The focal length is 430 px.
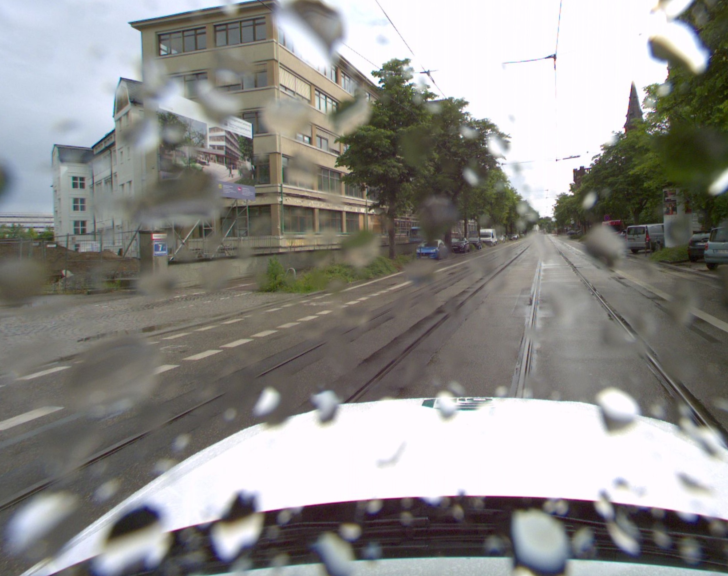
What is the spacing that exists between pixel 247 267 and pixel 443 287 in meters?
9.71

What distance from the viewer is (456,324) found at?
289 inches

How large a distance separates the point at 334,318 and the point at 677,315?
6.48 metres

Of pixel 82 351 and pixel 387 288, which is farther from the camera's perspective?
pixel 387 288

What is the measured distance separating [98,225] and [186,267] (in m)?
77.8

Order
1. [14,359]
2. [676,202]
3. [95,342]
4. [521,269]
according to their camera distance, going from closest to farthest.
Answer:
[14,359], [95,342], [521,269], [676,202]

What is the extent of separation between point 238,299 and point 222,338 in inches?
238

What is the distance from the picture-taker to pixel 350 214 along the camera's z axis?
162 feet

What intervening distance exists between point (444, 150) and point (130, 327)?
26.5 metres

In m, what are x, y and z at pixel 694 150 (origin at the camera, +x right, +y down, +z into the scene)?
(16.81, -6.78, 18.52)

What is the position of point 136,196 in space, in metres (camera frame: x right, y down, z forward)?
(-24.11, -10.13, 52.19)

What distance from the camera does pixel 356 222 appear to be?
2121 inches

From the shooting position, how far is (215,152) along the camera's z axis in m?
18.4

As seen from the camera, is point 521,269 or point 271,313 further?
point 521,269

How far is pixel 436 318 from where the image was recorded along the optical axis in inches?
313

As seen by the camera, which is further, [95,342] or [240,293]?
[240,293]

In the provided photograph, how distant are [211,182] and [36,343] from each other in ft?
34.2

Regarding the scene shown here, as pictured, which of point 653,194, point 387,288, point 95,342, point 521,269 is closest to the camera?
point 95,342

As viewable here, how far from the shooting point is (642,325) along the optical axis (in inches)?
244

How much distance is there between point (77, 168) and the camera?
87.9 meters

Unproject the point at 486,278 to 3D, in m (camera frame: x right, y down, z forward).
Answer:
(4.39, -0.31, 14.83)

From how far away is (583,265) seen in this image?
1820 cm

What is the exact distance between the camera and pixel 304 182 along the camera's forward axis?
134 feet
